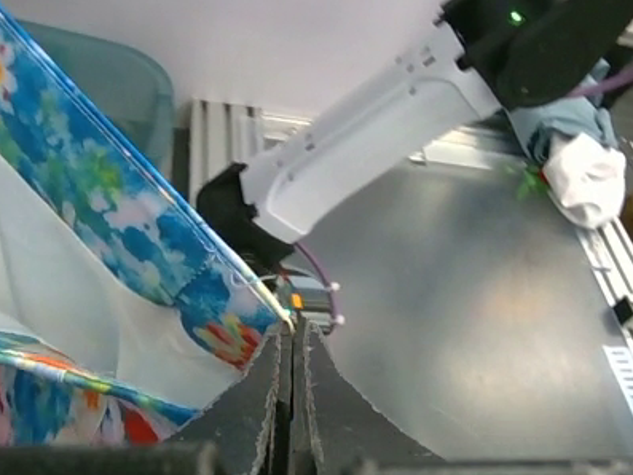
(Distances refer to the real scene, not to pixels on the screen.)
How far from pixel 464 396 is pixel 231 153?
38.2 cm

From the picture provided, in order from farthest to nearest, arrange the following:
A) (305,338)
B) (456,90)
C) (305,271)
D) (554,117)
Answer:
(554,117) → (305,271) → (456,90) → (305,338)

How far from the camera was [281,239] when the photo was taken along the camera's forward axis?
0.499 metres

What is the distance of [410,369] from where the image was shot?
24.43 inches

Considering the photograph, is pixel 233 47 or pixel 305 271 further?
pixel 233 47

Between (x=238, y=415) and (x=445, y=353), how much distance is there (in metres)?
0.584

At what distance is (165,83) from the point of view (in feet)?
2.196

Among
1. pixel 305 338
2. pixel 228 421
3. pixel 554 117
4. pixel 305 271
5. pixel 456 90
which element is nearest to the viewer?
pixel 228 421

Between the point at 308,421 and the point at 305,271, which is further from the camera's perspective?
the point at 305,271

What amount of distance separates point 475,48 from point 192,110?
0.472 m

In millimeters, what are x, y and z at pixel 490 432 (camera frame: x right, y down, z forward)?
(167, 188, 597)

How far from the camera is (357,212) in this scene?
74.6cm

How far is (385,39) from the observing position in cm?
76.2

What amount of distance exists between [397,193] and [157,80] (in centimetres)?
32.0

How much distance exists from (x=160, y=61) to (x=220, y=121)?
0.101m

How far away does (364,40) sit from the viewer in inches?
29.94

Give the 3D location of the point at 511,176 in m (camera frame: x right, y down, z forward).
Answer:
(0.273, -0.086, 0.885)

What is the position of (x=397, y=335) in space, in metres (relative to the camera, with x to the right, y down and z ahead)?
(0.083, 0.101, 0.644)

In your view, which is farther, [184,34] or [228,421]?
[184,34]

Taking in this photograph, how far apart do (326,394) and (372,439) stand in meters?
0.018

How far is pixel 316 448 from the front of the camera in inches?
2.94

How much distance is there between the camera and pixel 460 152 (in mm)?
887

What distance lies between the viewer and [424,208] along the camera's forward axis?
0.788 m
